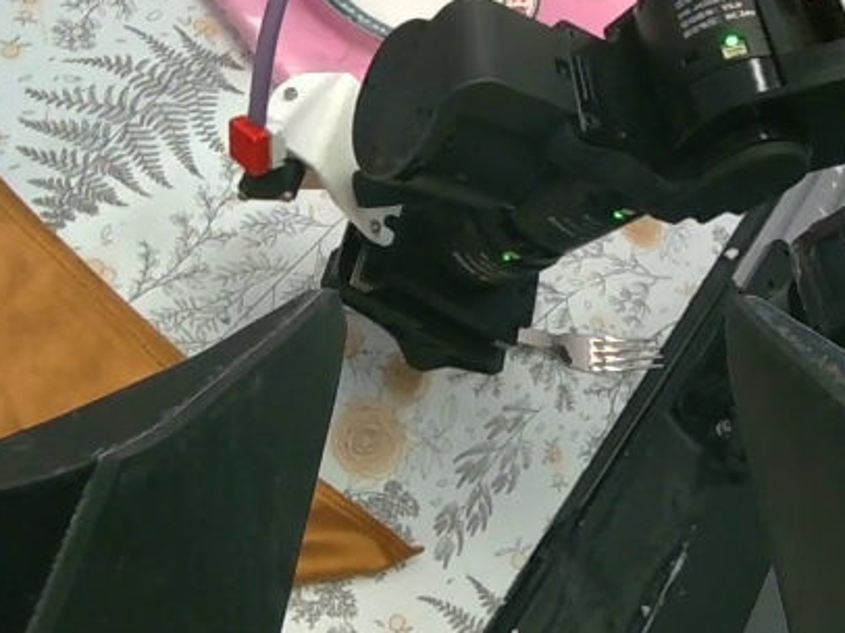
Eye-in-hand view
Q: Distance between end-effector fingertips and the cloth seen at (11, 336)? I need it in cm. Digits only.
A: 33.6
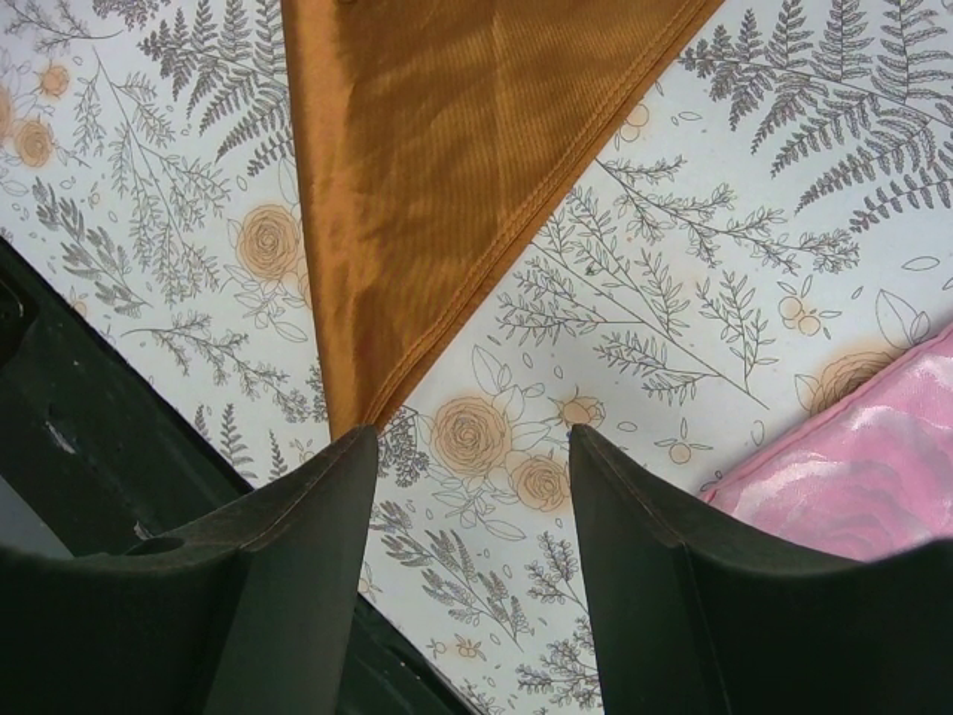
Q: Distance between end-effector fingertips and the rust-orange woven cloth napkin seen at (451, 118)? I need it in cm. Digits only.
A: 18.4
